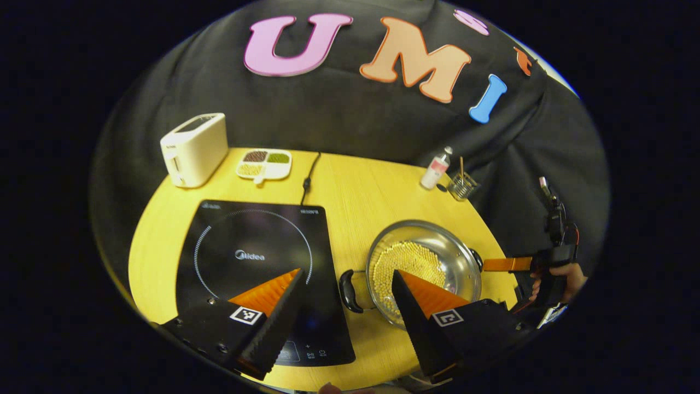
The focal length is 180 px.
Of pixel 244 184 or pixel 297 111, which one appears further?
pixel 297 111

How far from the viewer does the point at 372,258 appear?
0.294m

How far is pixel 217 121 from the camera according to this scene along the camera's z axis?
0.342 meters

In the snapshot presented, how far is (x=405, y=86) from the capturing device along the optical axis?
44.8cm

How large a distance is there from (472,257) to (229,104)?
2.853ft

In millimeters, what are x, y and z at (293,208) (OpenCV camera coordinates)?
(-115, 19, 340)

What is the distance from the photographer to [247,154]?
50.1cm

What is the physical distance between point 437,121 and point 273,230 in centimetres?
71.1

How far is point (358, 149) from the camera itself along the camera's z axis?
0.661 m

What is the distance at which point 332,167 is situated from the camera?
593 millimetres

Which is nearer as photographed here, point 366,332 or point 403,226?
point 366,332

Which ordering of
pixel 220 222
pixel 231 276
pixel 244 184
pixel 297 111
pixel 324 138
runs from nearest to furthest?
pixel 231 276 → pixel 220 222 → pixel 244 184 → pixel 297 111 → pixel 324 138

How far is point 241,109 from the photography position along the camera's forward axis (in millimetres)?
425

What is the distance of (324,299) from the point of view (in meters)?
0.219

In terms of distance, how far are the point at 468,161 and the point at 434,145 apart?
0.984ft

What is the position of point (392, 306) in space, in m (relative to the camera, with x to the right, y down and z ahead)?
(0.072, 0.207, 0.243)

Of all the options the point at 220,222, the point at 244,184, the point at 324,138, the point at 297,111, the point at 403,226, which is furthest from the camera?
the point at 324,138

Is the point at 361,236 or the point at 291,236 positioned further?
the point at 361,236

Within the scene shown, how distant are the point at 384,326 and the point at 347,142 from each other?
0.643 m

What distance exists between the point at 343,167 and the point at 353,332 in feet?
1.810

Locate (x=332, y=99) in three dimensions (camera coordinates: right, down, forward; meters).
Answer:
(-0.058, -0.368, 0.472)

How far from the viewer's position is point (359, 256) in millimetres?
347

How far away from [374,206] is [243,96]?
58.3cm
